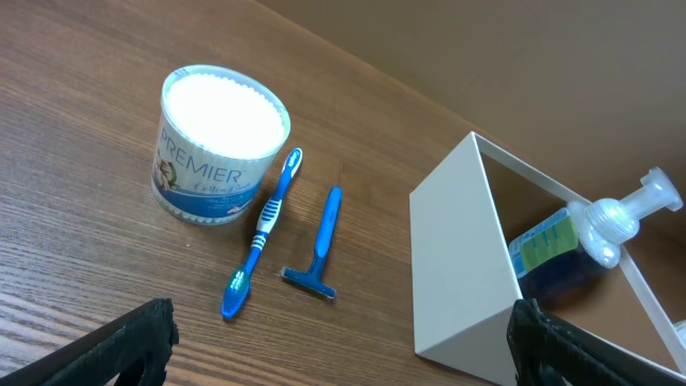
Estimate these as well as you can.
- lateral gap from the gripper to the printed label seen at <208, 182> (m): 0.084 to the left
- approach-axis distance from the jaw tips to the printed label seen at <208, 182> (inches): 5.0
